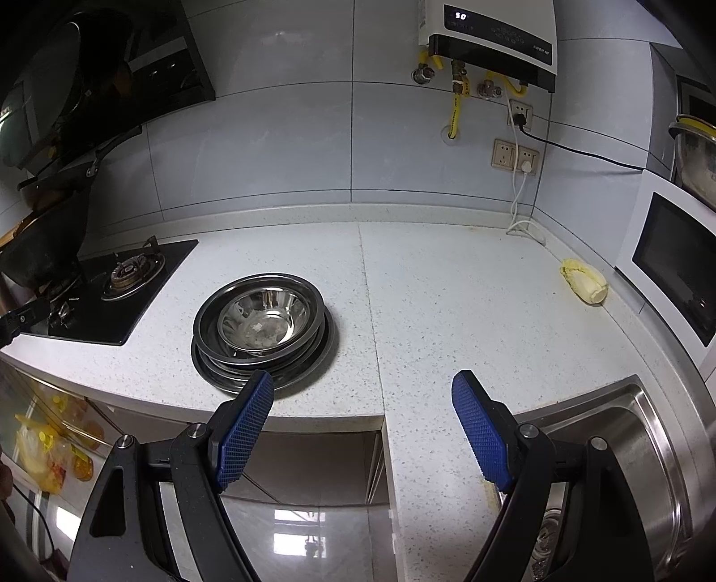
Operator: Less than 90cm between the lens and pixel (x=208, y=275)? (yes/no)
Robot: yes
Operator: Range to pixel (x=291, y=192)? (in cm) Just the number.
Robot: 66.6
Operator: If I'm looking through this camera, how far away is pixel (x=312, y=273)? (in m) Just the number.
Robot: 0.509
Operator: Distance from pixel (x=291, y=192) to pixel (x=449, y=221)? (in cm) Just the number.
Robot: 44.4
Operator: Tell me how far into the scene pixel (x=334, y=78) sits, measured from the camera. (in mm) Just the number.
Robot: 485
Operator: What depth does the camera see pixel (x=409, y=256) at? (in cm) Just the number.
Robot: 56.9
